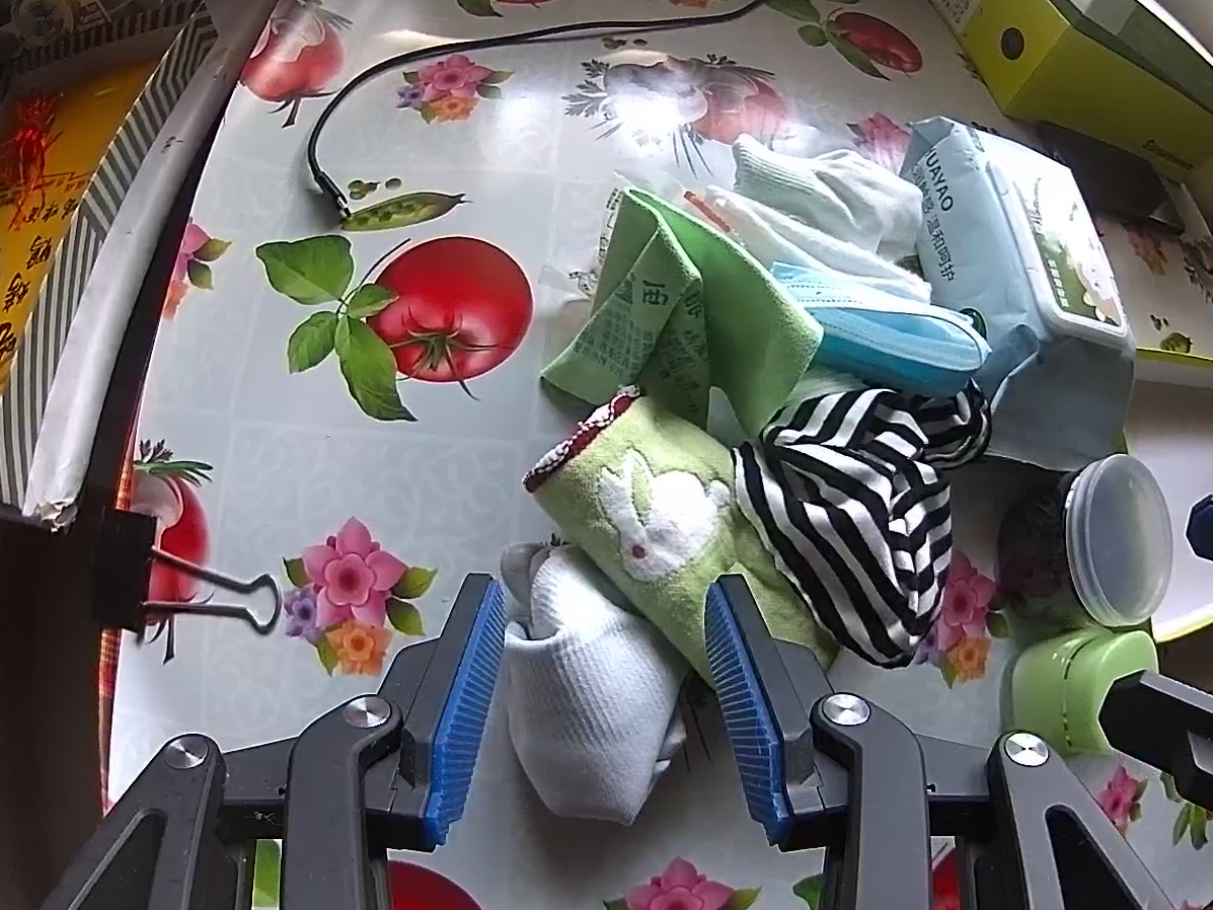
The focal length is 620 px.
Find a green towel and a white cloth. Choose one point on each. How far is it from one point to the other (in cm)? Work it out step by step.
Green towel: at (639, 487), depth ≈ 18.2 cm
White cloth: at (594, 680), depth ≈ 16.6 cm
Difference in the image plane ≈ 5.5 cm
Depth difference = 18.2 − 16.6 = 1.6 cm
Straight-line distance = √(difference in the image plane² + depth difference²) = √(5.5² + 1.6²) = 5.7 cm
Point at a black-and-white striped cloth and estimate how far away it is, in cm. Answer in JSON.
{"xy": [842, 487], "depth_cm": 17.2}
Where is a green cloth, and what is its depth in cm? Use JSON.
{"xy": [690, 313], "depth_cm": 20.2}
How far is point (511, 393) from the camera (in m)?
0.240
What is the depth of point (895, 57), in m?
0.339
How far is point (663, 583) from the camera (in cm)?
17.8
